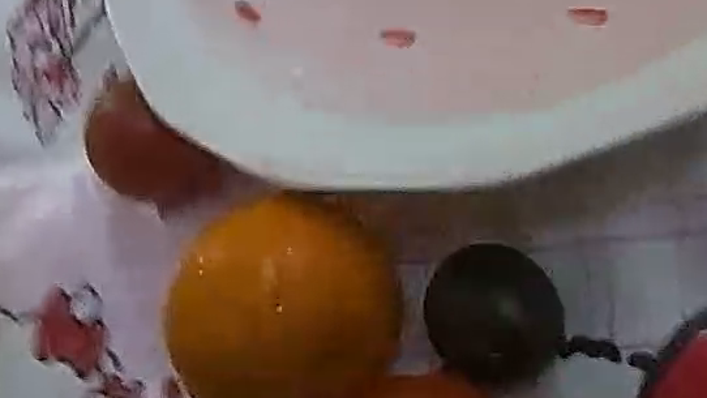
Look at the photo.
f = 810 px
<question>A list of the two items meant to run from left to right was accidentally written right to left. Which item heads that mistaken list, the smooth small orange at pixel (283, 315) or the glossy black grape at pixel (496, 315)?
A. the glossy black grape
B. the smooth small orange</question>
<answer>A. the glossy black grape</answer>
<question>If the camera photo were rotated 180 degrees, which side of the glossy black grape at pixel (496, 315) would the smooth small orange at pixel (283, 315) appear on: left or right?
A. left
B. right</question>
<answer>B. right</answer>
